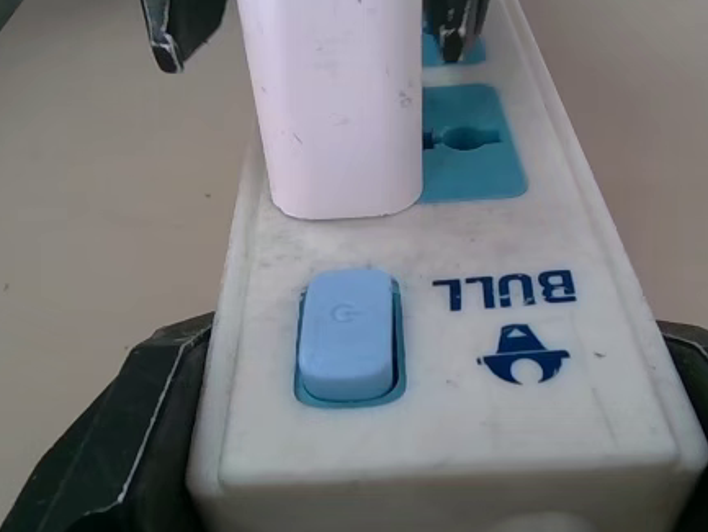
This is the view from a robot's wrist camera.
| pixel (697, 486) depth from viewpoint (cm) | 7 |
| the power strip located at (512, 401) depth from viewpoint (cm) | 7 |
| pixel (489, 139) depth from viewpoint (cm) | 11 |
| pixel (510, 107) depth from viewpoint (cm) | 11 |
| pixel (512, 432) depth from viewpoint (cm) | 7 |
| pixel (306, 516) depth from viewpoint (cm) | 7 |
